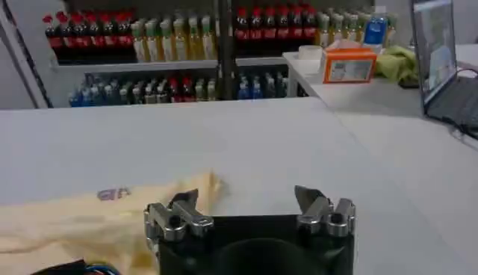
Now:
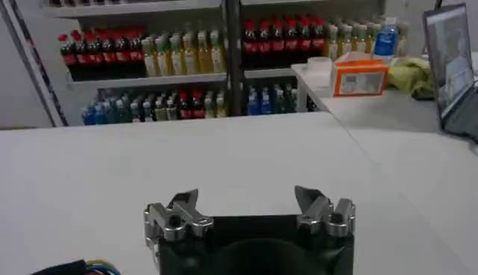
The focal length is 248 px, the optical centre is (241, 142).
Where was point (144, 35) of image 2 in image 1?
[133, 19]
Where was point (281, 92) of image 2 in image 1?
[272, 80]
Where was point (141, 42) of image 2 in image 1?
[130, 26]
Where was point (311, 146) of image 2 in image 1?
[301, 128]
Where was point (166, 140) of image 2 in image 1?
[157, 122]
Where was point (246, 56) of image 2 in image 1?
[238, 43]
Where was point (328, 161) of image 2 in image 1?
[316, 142]
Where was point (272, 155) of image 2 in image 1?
[263, 136]
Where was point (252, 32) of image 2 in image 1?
[244, 19]
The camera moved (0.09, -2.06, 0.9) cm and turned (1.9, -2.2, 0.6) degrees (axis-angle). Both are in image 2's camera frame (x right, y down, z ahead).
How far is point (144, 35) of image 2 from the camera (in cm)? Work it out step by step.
In image 1: (133, 19)
Lens distortion: small
Corrected for the turn = (133, 19) rotated by (-1.9, 2.2, -0.6) degrees = (145, 32)
Disparity in y = 32 - 35 = -3 px, too small to triangulate
Depth ≈ 135.6 cm
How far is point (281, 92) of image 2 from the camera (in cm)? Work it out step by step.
In image 1: (272, 80)
Lens distortion: small
Corrected for the turn = (272, 80) rotated by (-1.9, 2.2, -0.6) degrees = (281, 88)
Disparity in y = 88 - 92 = -4 px, too small to triangulate
Depth ≈ 140.2 cm
